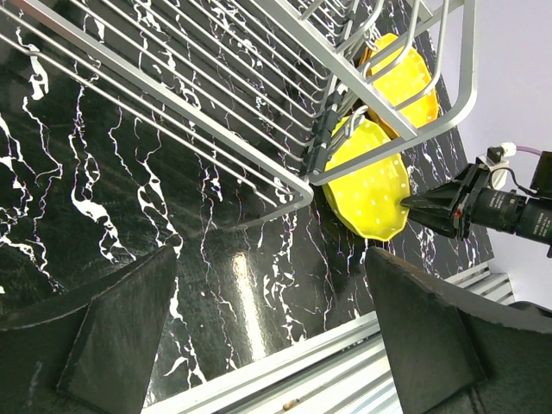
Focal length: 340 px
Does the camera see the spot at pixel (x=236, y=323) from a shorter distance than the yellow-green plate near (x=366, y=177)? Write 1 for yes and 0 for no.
1

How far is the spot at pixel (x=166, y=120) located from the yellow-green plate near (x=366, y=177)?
12.2 inches or so.

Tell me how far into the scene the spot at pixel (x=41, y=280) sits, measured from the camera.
It's 10.2 inches away.

